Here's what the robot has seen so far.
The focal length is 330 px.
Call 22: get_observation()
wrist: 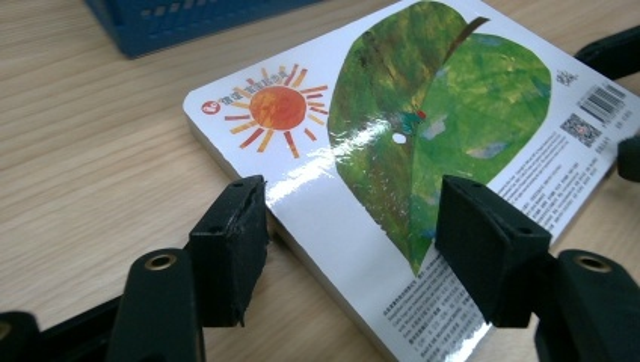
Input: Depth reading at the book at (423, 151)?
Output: I'd say 11.6 cm.
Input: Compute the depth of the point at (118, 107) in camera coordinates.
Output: 13.0 cm from the camera.
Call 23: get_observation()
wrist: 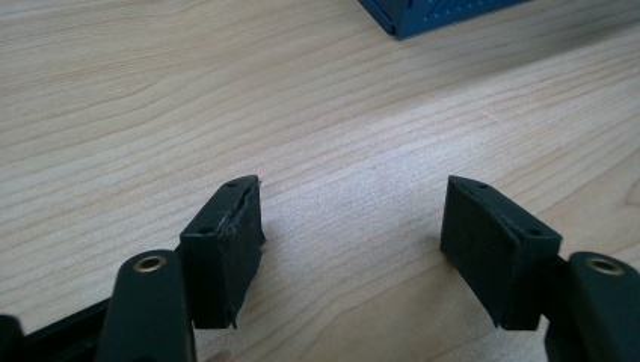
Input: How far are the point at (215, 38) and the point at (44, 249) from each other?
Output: I get 11.4 cm.
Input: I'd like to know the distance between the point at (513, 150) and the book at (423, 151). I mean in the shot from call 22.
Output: roughly 3.8 cm
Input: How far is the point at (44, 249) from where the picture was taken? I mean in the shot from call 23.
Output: 10.6 cm from the camera.
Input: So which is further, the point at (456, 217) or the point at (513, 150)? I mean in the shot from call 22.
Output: the point at (513, 150)
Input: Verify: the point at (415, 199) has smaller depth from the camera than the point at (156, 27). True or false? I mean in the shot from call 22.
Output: True
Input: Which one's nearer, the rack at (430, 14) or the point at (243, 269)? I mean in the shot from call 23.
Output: Going with the point at (243, 269).
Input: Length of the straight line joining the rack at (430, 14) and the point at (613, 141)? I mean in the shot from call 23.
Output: ~9.2 cm
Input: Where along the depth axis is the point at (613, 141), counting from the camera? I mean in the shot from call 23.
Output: I'd estimate 12.7 cm.
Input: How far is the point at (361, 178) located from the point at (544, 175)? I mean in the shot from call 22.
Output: Best guess: 6.9 cm.
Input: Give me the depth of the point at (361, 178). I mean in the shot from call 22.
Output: It's 10.5 cm away.
